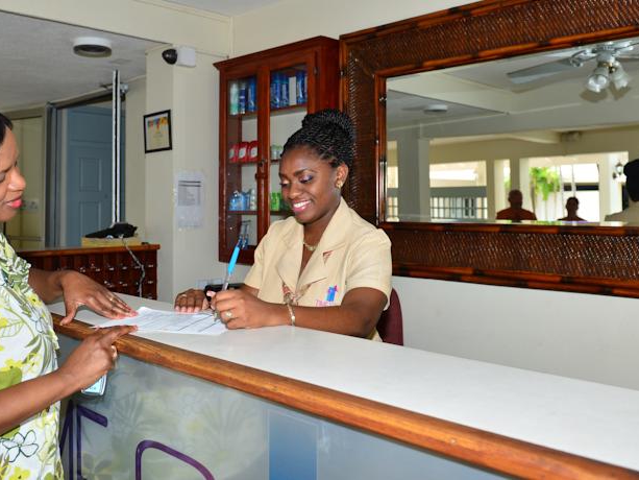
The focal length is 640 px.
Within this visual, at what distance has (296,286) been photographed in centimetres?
189

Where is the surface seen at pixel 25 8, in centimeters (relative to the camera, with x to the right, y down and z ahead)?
(-169, -133, 359)

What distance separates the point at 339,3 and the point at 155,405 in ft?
10.6

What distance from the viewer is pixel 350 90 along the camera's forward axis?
380cm

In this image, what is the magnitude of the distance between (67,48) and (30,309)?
3862 mm

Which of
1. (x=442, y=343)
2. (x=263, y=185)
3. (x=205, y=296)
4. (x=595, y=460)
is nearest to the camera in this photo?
(x=595, y=460)

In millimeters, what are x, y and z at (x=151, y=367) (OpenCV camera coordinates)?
(-344, 262, 1294)

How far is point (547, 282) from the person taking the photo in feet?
10.1

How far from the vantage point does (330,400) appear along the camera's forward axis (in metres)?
0.86

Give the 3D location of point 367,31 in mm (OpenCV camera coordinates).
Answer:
(275, -1204, 3724)

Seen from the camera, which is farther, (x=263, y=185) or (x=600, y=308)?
(x=263, y=185)

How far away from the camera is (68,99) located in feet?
20.4

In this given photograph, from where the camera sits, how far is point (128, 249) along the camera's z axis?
414cm

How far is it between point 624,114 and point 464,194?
824 millimetres

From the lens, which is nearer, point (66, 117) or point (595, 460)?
point (595, 460)

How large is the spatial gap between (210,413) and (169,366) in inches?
4.8

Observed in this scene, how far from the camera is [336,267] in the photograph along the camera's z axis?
178 centimetres

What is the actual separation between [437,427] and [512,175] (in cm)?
262

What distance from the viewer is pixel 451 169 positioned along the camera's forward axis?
3441 millimetres

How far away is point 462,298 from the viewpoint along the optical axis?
3423mm

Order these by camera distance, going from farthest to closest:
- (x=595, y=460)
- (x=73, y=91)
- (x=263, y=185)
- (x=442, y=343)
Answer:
(x=73, y=91) > (x=263, y=185) > (x=442, y=343) > (x=595, y=460)

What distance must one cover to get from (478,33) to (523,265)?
1171 mm

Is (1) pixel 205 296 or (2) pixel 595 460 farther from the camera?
(1) pixel 205 296
